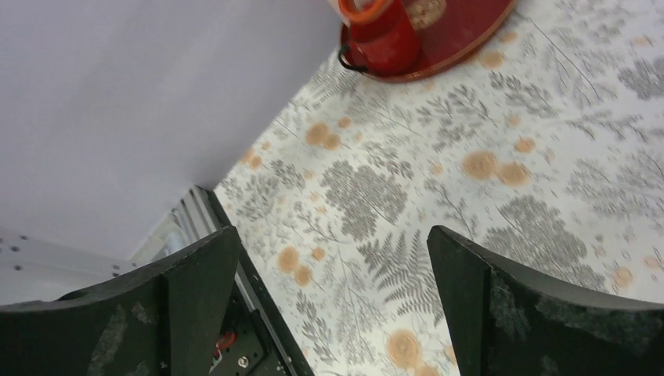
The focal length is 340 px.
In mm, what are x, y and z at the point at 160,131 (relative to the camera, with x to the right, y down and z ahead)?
(-325, -112, 628)

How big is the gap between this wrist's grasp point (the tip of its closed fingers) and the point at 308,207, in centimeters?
39.2

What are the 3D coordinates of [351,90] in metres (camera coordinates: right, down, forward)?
(0.028, -0.176, 0.587)

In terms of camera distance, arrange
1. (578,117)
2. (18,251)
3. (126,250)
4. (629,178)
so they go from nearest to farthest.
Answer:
(18,251) → (629,178) → (578,117) → (126,250)

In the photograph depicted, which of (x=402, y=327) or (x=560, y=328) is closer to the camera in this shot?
(x=560, y=328)

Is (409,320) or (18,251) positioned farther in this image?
(409,320)

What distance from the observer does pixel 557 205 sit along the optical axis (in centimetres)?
35.9

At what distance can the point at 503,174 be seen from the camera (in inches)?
15.75

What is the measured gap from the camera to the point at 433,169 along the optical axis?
0.45 m

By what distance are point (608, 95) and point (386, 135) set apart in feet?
0.88

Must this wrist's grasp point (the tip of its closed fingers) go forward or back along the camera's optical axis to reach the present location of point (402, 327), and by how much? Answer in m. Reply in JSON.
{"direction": "forward", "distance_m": 0.246}

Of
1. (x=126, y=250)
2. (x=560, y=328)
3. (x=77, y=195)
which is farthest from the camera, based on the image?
(x=126, y=250)

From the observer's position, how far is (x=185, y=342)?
9.8 centimetres

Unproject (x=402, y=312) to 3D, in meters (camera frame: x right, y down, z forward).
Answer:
(0.080, 0.144, 0.401)

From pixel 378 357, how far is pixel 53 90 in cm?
61.0

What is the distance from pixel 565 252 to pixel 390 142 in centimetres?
26.1

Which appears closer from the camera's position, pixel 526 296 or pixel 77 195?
pixel 526 296

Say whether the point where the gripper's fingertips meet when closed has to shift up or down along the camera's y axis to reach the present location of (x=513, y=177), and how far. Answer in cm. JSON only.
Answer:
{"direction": "up", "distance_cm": 3.5}

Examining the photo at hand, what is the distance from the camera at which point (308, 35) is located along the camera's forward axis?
2.150 ft

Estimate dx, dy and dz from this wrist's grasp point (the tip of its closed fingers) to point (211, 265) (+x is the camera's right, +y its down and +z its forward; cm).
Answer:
(-4.2, 0.7, -3.3)

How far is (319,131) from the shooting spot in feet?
1.94

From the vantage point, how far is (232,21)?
0.57 meters

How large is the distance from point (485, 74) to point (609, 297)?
45.8cm

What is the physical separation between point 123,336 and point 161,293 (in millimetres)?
16

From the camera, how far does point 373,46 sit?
48.2 centimetres

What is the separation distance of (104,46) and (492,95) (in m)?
0.57

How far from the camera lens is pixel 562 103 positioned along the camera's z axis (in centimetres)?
39.5
